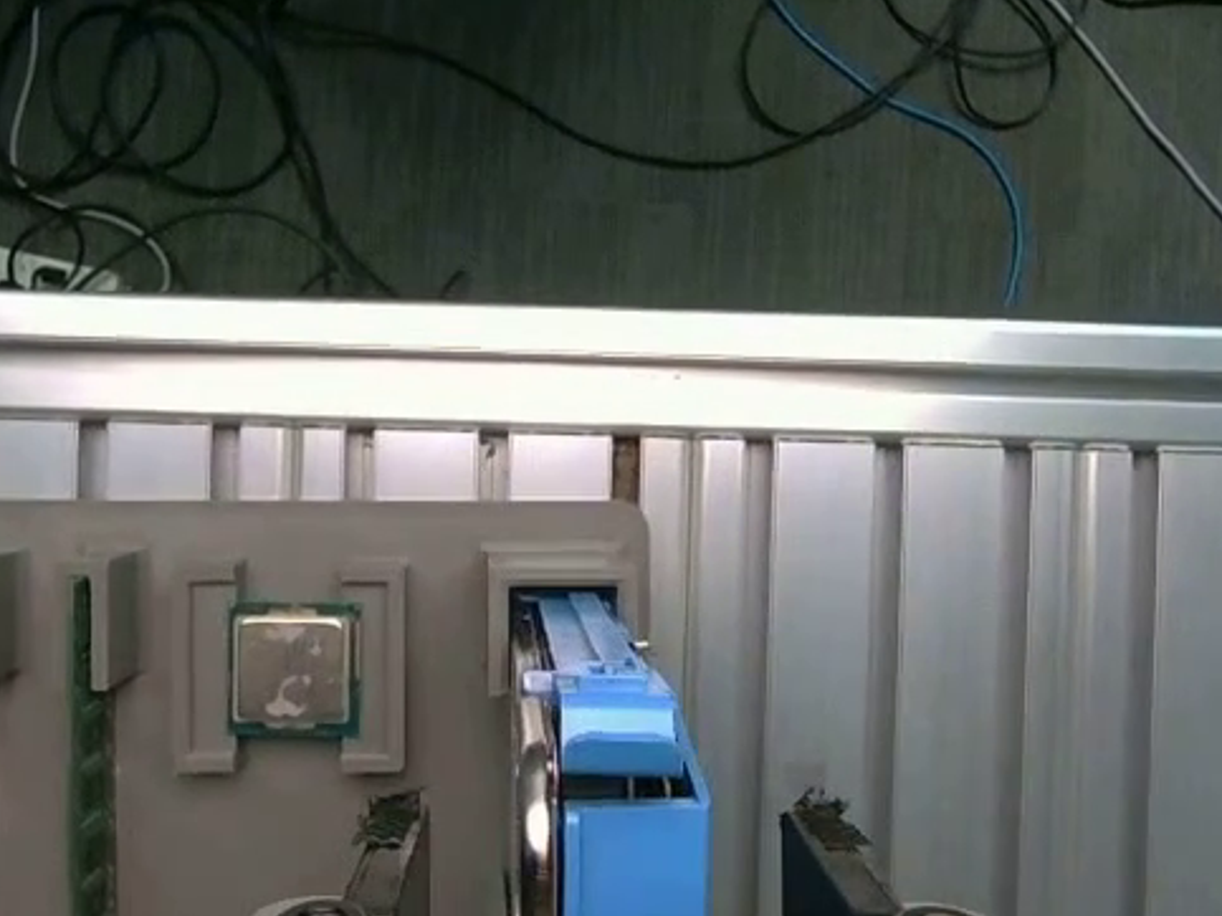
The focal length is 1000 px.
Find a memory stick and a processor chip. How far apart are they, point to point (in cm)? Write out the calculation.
Memory stick: at (82, 760), depth ≈ 26.7 cm
Processor chip: at (294, 671), depth ≈ 27.7 cm
Offset across the image ≈ 5.9 cm
Depth offset = 27.7 - 26.7 = 1.0 cm
Straight-line distance = sqrt(offset across the image^2 + depth offset^2) = sqrt(5.9^2 + 1.0^2) = 6.0 cm
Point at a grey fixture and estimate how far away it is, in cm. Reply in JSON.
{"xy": [436, 697], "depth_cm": 28.9}
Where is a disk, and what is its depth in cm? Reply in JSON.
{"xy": [616, 821], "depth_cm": 14.0}
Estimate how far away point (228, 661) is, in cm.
27.9
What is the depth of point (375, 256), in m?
1.120
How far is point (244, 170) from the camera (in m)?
1.121
